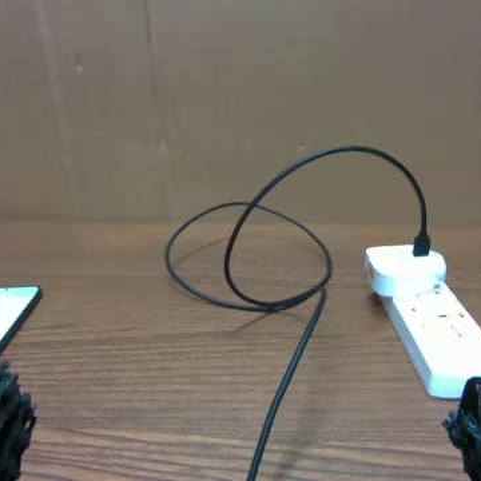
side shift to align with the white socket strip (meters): 0.159 right
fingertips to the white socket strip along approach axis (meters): 0.246
